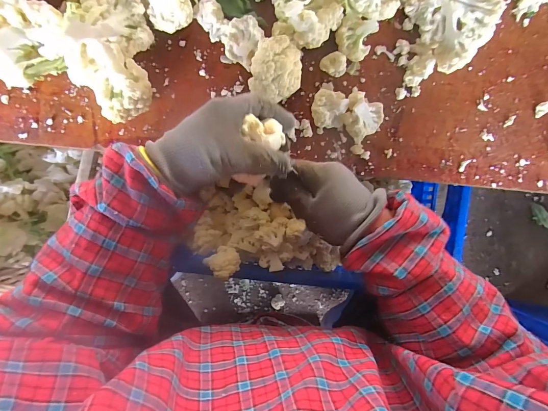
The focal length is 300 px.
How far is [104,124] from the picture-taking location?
0.400 m

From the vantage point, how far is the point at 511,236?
845 mm

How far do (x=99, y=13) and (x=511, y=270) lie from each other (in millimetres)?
1078

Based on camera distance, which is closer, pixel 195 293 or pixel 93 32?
pixel 93 32

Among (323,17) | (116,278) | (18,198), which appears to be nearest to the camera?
(116,278)

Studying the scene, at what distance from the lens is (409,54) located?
41.0cm

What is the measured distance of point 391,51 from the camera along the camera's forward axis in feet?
1.380

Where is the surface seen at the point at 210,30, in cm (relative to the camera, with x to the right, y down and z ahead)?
(-8.1, -22.2, 38.6)

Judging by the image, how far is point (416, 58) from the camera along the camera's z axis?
1.340ft

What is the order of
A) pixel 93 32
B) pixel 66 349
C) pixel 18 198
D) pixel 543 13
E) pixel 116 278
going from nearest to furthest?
1. pixel 66 349
2. pixel 116 278
3. pixel 93 32
4. pixel 543 13
5. pixel 18 198

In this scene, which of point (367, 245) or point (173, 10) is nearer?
point (367, 245)

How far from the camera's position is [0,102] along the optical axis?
1.277 ft

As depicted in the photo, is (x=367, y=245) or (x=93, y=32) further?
(x=93, y=32)

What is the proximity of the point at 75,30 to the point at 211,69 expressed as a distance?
151 mm

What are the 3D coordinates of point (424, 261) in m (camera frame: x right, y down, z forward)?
(0.127, 0.048, 0.257)

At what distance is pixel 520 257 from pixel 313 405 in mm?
937

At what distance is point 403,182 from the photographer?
580mm

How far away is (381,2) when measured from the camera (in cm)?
36.1

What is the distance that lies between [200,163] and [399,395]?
0.812 feet

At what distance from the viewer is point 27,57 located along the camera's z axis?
0.343 m

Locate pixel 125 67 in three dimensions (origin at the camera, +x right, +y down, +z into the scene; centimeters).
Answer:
(-17.5, -16.3, 35.8)

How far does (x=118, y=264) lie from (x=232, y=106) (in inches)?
6.49

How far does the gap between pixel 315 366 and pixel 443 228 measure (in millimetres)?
166
